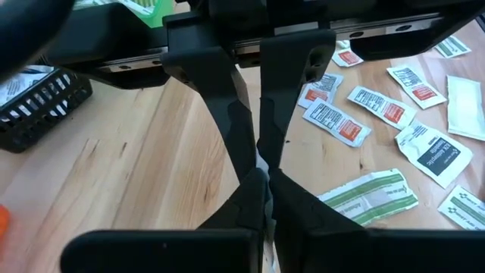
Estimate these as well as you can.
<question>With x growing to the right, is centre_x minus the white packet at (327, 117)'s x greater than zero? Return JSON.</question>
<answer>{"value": "no"}</answer>
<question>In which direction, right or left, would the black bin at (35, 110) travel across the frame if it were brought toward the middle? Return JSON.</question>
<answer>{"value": "right"}</answer>
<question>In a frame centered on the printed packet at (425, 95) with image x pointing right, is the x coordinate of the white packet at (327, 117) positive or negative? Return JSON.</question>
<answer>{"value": "negative"}</answer>
